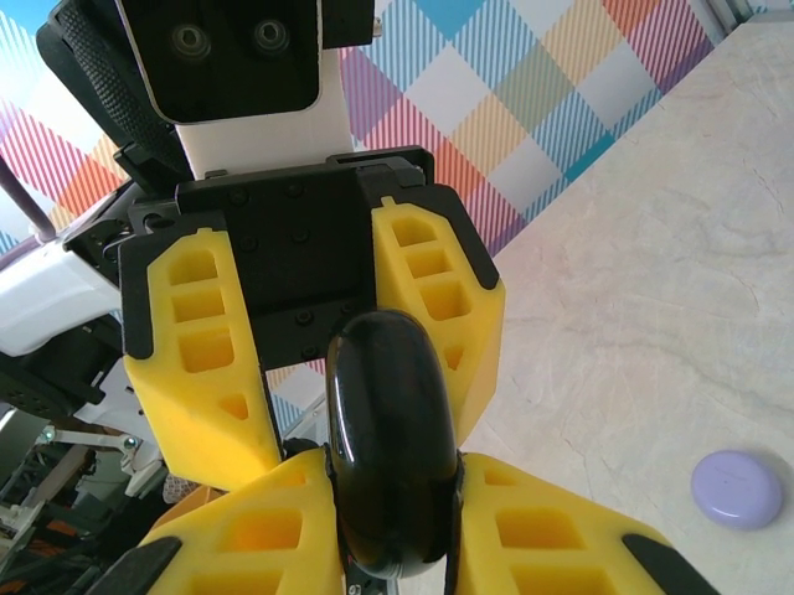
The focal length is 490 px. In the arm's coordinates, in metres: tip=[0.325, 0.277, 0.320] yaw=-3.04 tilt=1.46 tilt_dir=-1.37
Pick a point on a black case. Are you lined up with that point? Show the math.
Black case: at (391, 397)
Spot straight below the gripper: below the picture
Gap right in the picture ~ 0.018 m
Gap up in the picture ~ -0.004 m
Picture right, in the arm's axes = (cos(yaw), sin(yaw)) = (cos(-3.04), sin(-3.04)) = (-0.995, -0.101)
Picture up, in the arm's axes = (-sin(yaw), cos(yaw)) = (0.101, -0.995)
Move = gap right * picture right + gap up * picture up = 0.018 * (-0.995, -0.101) + (-0.004) * (0.101, -0.995) = (-0.018, 0.002) m
New position = tip + move = (0.325, 0.277) + (-0.018, 0.002) = (0.307, 0.279) m
Length of the move = sqrt((-0.018)**2 + 0.002**2) = 0.018 m
Lined up (within 0.02 m)? 0.018 < 0.02, so yes
